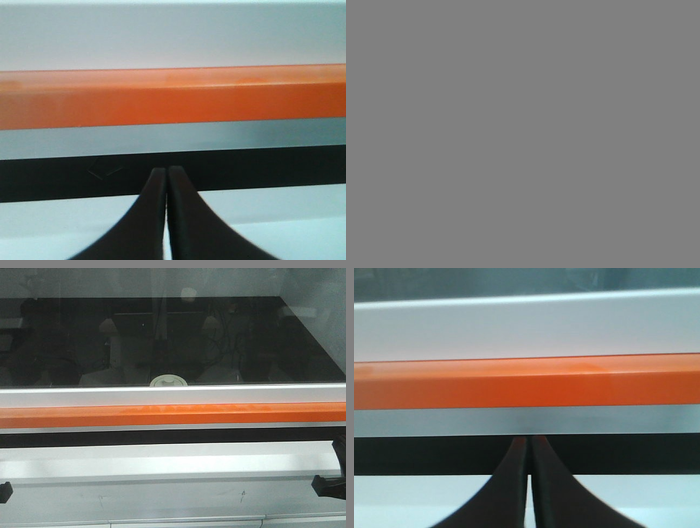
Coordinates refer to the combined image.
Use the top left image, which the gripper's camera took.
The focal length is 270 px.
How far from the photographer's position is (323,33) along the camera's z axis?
15.2 centimetres

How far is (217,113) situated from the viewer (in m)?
0.142

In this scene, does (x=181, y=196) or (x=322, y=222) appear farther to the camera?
(x=322, y=222)

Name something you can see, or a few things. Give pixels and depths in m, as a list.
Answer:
- long orange bar (173, 97): 0.138 m

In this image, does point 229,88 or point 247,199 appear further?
point 247,199

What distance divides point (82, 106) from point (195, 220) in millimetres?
90

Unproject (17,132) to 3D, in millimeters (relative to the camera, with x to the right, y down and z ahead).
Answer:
(-100, 10, 181)

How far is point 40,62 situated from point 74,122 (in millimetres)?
40

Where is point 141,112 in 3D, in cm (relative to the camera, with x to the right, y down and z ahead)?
(-1.3, -0.3, 14.3)

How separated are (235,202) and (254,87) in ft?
0.352

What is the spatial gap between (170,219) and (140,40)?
0.306 feet

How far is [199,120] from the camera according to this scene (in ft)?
0.475

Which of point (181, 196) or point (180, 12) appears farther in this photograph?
point (180, 12)

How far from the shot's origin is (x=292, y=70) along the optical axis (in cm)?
14.7

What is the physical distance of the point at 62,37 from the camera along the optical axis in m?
0.143

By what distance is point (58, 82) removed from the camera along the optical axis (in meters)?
0.138

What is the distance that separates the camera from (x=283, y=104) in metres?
0.140

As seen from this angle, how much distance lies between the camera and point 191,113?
0.468 feet
